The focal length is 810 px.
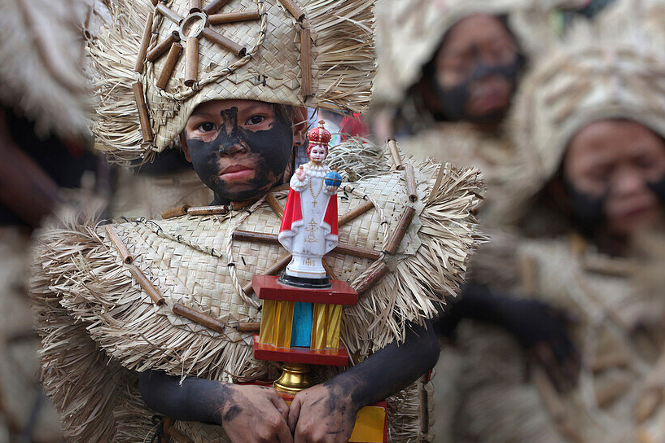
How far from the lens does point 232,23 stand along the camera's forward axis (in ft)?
4.88

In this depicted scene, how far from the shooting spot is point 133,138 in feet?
5.32

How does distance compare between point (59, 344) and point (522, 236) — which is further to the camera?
point (522, 236)

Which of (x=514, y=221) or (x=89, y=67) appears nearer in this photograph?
(x=89, y=67)

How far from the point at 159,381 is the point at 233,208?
36 cm

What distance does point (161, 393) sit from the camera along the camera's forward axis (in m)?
1.48

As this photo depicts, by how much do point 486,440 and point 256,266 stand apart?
1.82 m

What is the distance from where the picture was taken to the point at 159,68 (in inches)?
60.2

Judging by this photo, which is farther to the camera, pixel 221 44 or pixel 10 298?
pixel 10 298

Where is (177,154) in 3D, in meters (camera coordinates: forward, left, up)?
(1.86, 0.36, 0.16)

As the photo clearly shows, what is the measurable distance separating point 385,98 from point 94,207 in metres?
1.99

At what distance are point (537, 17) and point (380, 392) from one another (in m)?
2.42

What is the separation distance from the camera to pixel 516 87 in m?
3.36

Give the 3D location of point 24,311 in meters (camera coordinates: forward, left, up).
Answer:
(2.99, 1.16, -0.34)

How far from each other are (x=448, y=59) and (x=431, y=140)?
0.37 meters

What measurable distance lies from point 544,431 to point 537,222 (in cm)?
82

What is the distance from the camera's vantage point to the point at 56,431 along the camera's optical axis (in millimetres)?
2915

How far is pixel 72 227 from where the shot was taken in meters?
1.59

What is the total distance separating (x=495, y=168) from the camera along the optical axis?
326cm

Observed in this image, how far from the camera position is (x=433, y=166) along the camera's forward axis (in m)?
1.67

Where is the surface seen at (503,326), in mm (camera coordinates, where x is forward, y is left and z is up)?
(2881, -602, -369)
